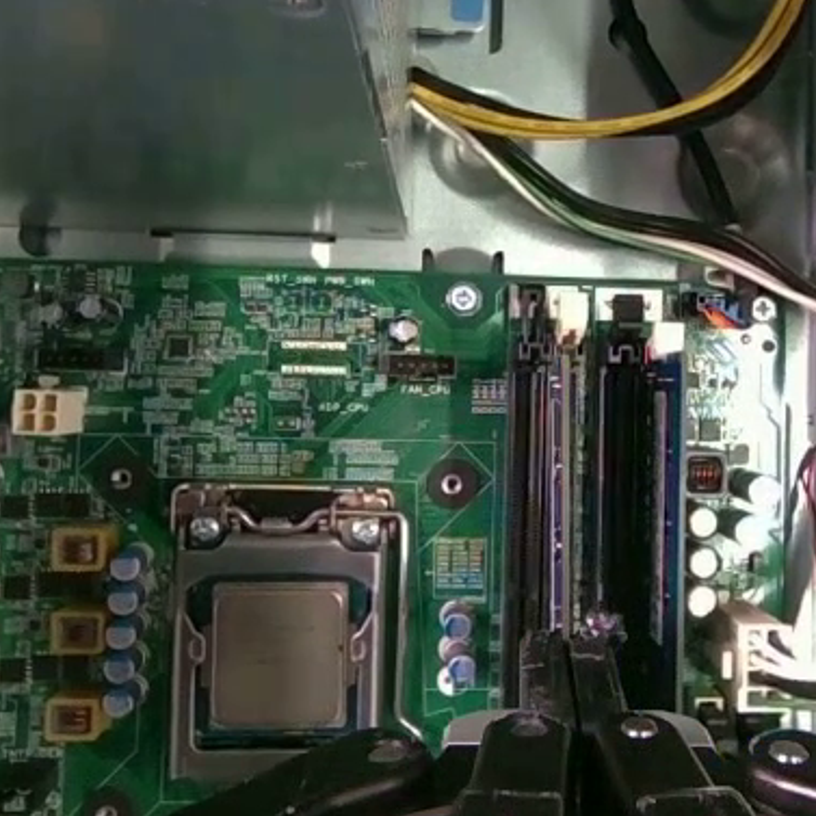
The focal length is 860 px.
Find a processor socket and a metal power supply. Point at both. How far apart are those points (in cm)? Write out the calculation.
Processor socket: pixel (282, 635), depth ≈ 19.0 cm
Metal power supply: pixel (83, 42), depth ≈ 8.6 cm
Gap across the image ≈ 9.7 cm
Depth gap = 19.0 - 8.6 = 10.4 cm
Distance = √(gap across the image² + depth gap²) = √(9.7² + 10.4²) = 14.2 cm
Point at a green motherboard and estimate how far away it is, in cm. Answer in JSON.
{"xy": [150, 364], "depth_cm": 19.6}
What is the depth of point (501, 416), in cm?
20.3
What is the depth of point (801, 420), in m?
0.218
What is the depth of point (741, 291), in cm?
20.7
